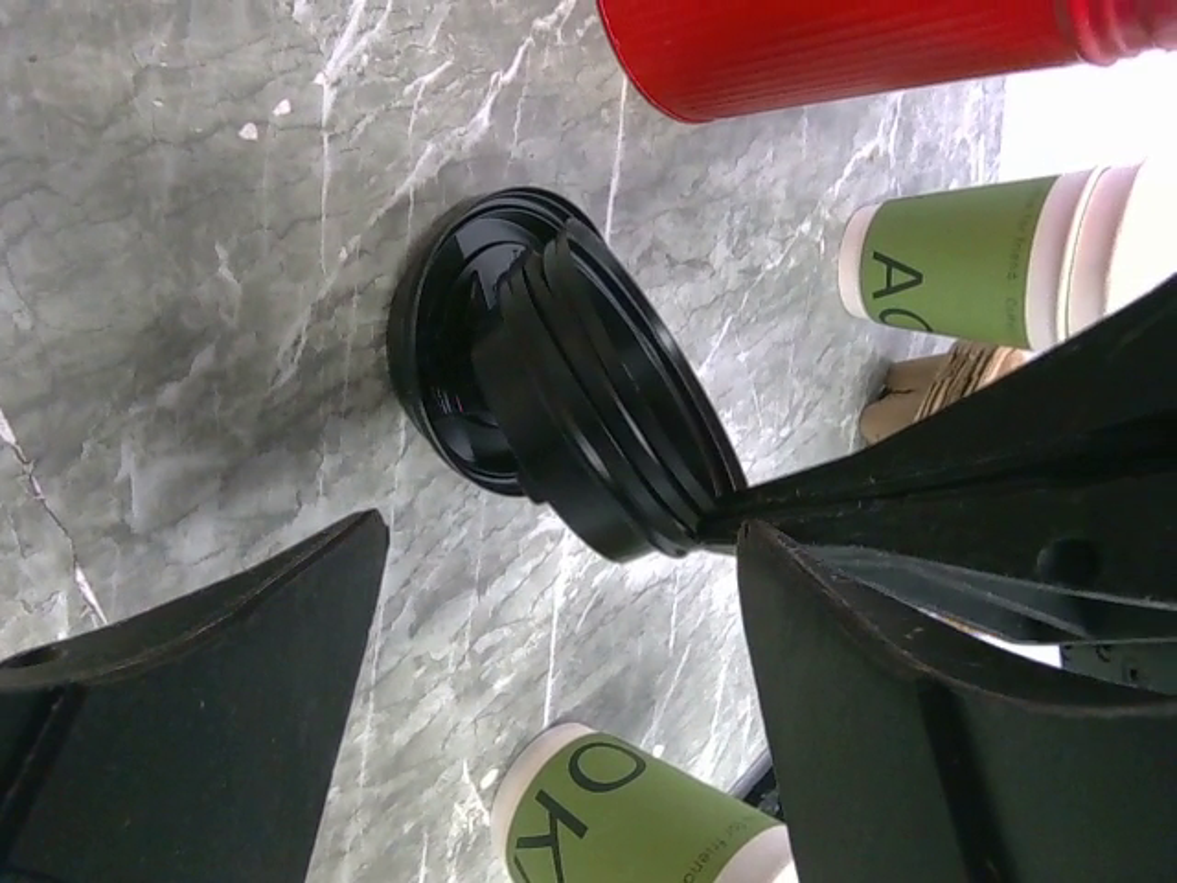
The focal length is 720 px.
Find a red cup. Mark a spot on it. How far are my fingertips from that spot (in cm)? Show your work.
Where the fingertips would meet: at (557, 531), depth ≈ 14.9 cm
Red cup: at (705, 59), depth ≈ 23.1 cm
Forward = object depth - fingertip depth = 23.1 - 14.9 = 8.2 cm
Right of the fingertips ≈ 4.4 cm
Down from the fingertips ≈ -14.3 cm
Distance = √(forward² + right² + down²) = √(8.2² + 4.4² + (-14.3)²) = 17.1 cm
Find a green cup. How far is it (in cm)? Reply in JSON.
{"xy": [591, 810], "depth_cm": 24.4}
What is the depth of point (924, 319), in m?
0.36
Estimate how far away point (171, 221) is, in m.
0.16
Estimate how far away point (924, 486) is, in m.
0.13
